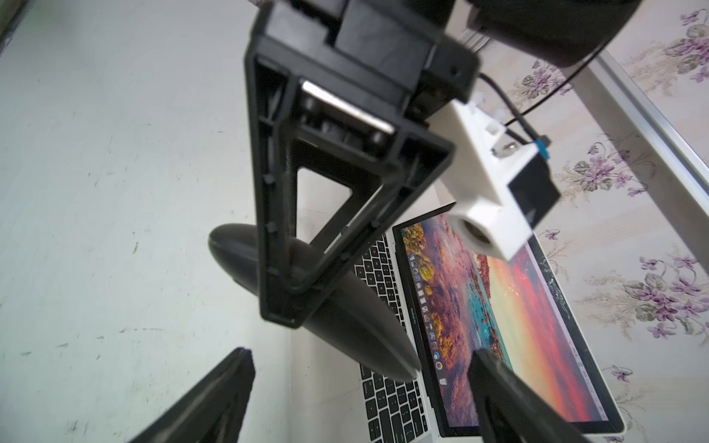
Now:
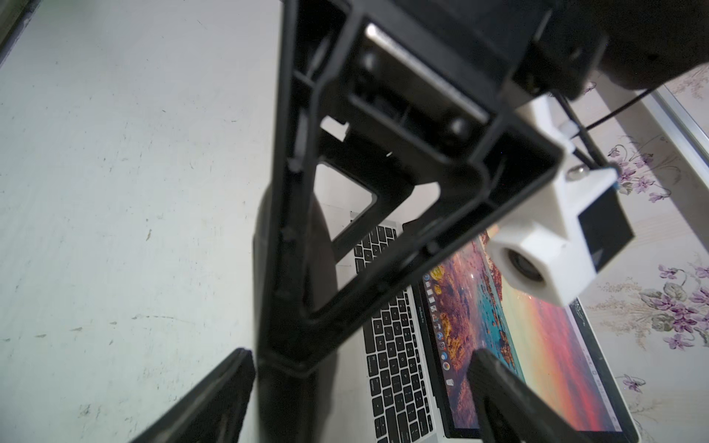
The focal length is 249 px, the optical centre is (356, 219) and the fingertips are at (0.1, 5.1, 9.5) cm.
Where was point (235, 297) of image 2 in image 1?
[224, 307]
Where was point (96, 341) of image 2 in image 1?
[82, 357]
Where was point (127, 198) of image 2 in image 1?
[113, 212]
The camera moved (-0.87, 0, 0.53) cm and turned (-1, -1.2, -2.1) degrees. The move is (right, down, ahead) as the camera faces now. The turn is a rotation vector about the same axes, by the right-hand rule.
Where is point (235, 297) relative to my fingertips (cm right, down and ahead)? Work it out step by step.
In image 1: (224, 307)
Lens distortion: small
Without the rotation = (224, 307) rotated by (1, 1.2, 2.1) degrees = (228, 297)
Shift in x = 228 − 235 = -7 px, too small to triangulate
Estimated depth ≈ 24.8 cm
Right of the camera ≈ -12.2 cm
Down from the camera ≈ 7.3 cm
From the fingertips = (right, down, depth) − fingertips = (-12.2, 7.3, 24.8) − (0.1, 5.1, 9.5) = (-12.3, 2.2, 15.3) cm
Would the fingertips close on that exact spot? no
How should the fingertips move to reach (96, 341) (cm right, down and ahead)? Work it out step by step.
In image 1: (82, 357)
Lens distortion: small
Without the rotation = (82, 357) rotated by (1, 1.2, 2.1) degrees = (91, 339)
Shift in x = 91 − 96 = -5 px, too small to triangulate
Estimated depth ≈ 18.1 cm
Right of the camera ≈ -19.0 cm
Down from the camera ≈ 8.3 cm
From the fingertips = (right, down, depth) − fingertips = (-19.0, 8.3, 18.1) − (0.1, 5.1, 9.5) = (-19.1, 3.2, 8.6) cm
Would the fingertips close on that exact spot? no
